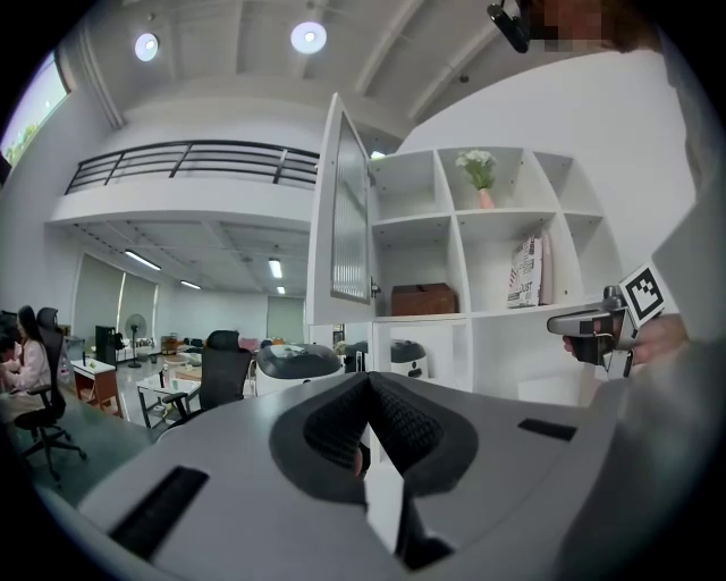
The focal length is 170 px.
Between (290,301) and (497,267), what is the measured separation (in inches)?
235.81

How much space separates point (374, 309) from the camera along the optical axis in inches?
20.66

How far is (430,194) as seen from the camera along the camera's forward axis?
2.459 feet

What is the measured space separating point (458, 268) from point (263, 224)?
2098 millimetres

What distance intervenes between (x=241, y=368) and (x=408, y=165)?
1725 mm

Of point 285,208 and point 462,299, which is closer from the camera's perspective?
point 462,299

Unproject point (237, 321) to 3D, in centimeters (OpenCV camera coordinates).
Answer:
(-411.4, 110.0, 473.7)

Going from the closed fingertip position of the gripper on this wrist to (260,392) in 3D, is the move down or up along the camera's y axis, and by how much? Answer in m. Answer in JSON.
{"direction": "down", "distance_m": 0.533}

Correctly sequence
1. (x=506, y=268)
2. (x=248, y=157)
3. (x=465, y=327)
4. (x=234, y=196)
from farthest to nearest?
(x=248, y=157), (x=234, y=196), (x=506, y=268), (x=465, y=327)

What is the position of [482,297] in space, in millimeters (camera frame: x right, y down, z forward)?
(486, 42, 628)

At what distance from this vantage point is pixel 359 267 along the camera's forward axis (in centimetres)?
42.0

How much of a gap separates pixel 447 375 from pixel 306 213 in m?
2.141

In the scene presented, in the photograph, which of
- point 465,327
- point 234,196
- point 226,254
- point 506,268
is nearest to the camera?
point 465,327

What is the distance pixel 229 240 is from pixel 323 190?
3096 mm

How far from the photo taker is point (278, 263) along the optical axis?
290.9 centimetres

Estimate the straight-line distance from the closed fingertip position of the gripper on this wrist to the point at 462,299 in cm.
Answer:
44.1

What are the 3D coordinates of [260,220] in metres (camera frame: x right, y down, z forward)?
(-1.200, -0.769, 1.712)

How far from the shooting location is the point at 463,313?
1.402ft

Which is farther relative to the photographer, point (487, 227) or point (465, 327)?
point (487, 227)

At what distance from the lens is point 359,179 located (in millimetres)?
471

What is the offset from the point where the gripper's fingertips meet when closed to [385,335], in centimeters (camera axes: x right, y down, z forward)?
(6.4, 11.8, 48.9)

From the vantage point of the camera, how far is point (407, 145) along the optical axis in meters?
1.879

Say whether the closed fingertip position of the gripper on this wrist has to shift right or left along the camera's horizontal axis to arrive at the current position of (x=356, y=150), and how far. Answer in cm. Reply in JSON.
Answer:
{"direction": "left", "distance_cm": 3.5}

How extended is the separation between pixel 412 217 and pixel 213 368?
1774 millimetres

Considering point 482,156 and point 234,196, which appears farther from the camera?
point 234,196

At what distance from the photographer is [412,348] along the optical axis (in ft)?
4.119

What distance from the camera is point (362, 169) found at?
512 millimetres
